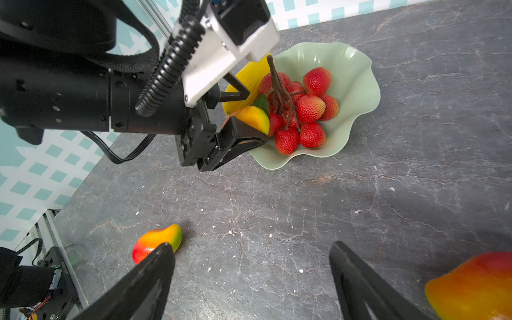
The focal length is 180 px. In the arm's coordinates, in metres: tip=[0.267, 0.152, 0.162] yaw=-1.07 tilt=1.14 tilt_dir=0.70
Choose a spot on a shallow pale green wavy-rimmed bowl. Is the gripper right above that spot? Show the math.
Shallow pale green wavy-rimmed bowl: at (354, 89)
Spot straight below the gripper: (306, 279)
Offset right in the image ~ 0.114 m
Offset up in the image ~ 0.209 m
Image right, in the arm's axes = (cos(yaw), sin(yaw)) = (cos(-1.07), sin(-1.07)) = (0.480, -0.877)
Image up, in the arm's axes = (-sin(yaw), cos(yaw)) = (0.877, 0.480)
Move = offset right * image right + offset up * image up = 0.114 * (0.480, -0.877) + 0.209 * (0.877, 0.480) = (0.238, 0.000) m
Target = tip + move = (0.267, 0.152) + (0.238, 0.000) = (0.505, 0.152) m
Distance to move = sqrt(0.238**2 + 0.000**2) = 0.238 m
Lined up (within 0.02 m)? 0.238 >= 0.02, so no
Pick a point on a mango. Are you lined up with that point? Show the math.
Mango: at (169, 235)
Spot straight below the gripper: (306, 279)
Offset right in the image ~ -0.193 m
Offset up in the image ~ 0.057 m
Image right, in the arm's axes = (cos(yaw), sin(yaw)) = (cos(-1.07), sin(-1.07)) = (0.480, -0.877)
Image up, in the arm's axes = (-sin(yaw), cos(yaw)) = (0.877, 0.480)
Move = offset right * image right + offset up * image up = -0.193 * (0.480, -0.877) + 0.057 * (0.877, 0.480) = (-0.043, 0.197) m
Target = tip + move = (0.267, 0.152) + (-0.043, 0.197) = (0.224, 0.349) m
Distance to move = sqrt((-0.043)**2 + 0.197**2) = 0.202 m
Lined up (within 0.02 m)? 0.202 >= 0.02, so no
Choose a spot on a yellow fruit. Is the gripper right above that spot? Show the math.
Yellow fruit: at (253, 74)
Spot straight below the gripper: (306, 279)
Offset right in the image ~ -0.022 m
Offset up in the image ~ 0.262 m
Image right, in the arm's axes = (cos(yaw), sin(yaw)) = (cos(-1.07), sin(-1.07)) = (0.480, -0.877)
Image up, in the arm's axes = (-sin(yaw), cos(yaw)) = (0.877, 0.480)
Move = offset right * image right + offset up * image up = -0.022 * (0.480, -0.877) + 0.262 * (0.877, 0.480) = (0.219, 0.145) m
Target = tip + move = (0.267, 0.152) + (0.219, 0.145) = (0.486, 0.297) m
Distance to move = sqrt(0.219**2 + 0.145**2) = 0.263 m
Lined up (within 0.02 m)? 0.263 >= 0.02, so no
